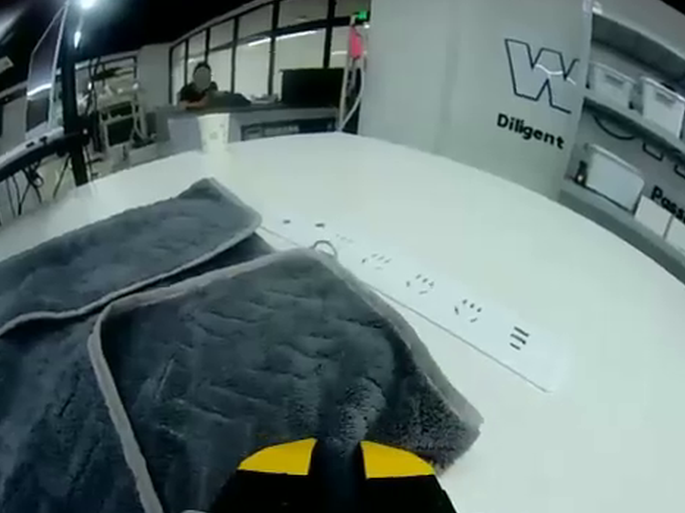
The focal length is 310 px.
1. depth from camera for the spot at pixel 125,223
Round it.
25 centimetres.
2. Which is farther out, the folded grey towel at pixel 194,359 or the spot at pixel 583,346?
The spot at pixel 583,346.
3. Need the closer of the spot at pixel 575,337 and the spot at pixel 316,373 to the camera.
The spot at pixel 316,373.
4. i need the depth for the spot at pixel 574,270
Round it.
31 centimetres.
5. Which has more distance from the camera: the spot at pixel 251,472 or the spot at pixel 254,393?
The spot at pixel 254,393.
6. How far do you reckon the spot at pixel 583,346 is from the folded grey towel at pixel 194,359? Round it.
28 centimetres.
7. I want to know how far the spot at pixel 125,223 is from the spot at pixel 254,393. Round it.
24 centimetres.
